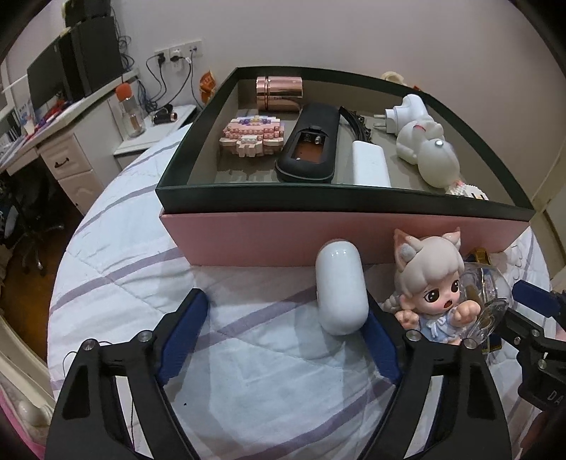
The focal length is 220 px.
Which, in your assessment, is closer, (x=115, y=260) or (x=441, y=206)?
(x=441, y=206)

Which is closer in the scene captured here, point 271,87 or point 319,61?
point 271,87

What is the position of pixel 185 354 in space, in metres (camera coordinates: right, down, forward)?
(-0.040, 0.053, 0.078)

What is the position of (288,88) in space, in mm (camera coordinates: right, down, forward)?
(12, -160, 204)

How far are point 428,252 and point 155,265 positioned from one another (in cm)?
15.0

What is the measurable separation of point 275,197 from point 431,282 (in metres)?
0.08

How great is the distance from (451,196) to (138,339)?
153 mm

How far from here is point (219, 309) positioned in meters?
0.11

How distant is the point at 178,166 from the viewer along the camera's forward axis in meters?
0.10

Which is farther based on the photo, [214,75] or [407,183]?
[214,75]

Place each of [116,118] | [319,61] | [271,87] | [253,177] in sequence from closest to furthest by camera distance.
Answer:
[253,177] → [271,87] → [116,118] → [319,61]

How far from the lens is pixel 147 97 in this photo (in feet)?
2.75

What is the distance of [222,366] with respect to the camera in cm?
8.9

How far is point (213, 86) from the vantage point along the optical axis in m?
0.81

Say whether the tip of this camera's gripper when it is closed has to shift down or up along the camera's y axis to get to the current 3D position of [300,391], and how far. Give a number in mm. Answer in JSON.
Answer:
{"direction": "down", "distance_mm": 40}

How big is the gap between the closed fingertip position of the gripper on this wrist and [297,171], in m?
0.08

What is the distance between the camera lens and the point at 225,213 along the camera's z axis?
88mm

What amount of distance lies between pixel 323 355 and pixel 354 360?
0.057 feet

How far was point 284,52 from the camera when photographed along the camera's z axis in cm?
72.6

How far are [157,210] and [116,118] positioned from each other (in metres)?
0.95

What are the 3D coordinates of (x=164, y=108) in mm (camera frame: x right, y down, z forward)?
(-549, -601, 830)

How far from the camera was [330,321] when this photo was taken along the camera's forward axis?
8.3cm

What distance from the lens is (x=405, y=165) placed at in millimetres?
181

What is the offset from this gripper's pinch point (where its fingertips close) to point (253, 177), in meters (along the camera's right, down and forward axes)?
(-0.018, -0.077, 0.031)

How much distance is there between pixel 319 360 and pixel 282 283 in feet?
0.15

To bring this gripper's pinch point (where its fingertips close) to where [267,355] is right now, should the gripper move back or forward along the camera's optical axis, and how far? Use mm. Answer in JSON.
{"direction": "back", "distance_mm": 37}

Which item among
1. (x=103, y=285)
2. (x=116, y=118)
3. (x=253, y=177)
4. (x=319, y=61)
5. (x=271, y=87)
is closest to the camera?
(x=103, y=285)
